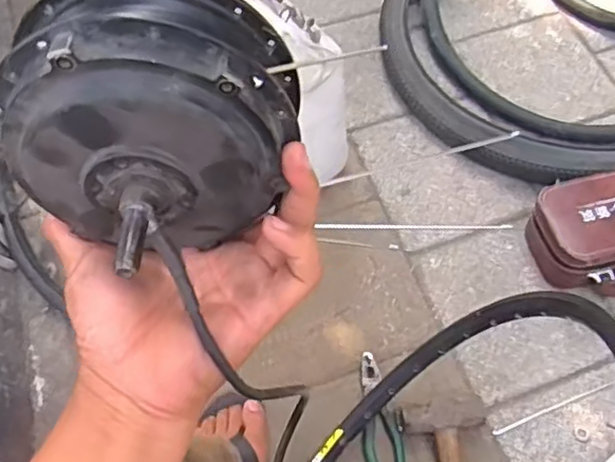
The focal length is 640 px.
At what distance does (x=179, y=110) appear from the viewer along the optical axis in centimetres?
28.6

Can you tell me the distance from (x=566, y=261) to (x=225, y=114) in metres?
0.713

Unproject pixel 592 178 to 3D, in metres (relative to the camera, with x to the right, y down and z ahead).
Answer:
(0.413, -0.077, 0.905)

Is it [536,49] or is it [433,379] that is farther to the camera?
[536,49]

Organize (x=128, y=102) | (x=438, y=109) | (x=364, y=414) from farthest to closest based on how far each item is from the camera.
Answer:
(x=438, y=109), (x=364, y=414), (x=128, y=102)

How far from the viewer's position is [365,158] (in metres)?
1.051

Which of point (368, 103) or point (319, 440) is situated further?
point (368, 103)

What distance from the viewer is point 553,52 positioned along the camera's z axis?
112.2cm

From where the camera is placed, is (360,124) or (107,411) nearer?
(107,411)

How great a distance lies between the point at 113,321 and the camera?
13.60 inches

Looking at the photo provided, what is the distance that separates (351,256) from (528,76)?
0.465 m

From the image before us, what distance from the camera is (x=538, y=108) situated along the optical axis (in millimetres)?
1079

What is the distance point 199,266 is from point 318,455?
1.778ft

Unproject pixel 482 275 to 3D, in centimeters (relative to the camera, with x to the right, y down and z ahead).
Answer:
(26.1, 6.6, 94.5)

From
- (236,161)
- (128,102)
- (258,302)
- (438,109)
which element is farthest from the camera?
(438,109)

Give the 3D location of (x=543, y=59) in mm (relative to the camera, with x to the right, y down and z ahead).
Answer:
(427, -309, 1118)

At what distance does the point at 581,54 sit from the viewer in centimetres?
111.6

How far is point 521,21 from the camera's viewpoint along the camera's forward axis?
116.0 cm

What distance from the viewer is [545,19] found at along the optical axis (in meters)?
1.158

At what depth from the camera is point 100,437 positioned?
332 mm

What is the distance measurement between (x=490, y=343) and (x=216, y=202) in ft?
2.194

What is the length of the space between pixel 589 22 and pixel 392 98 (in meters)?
0.410

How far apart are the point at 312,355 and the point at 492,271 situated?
0.295 m
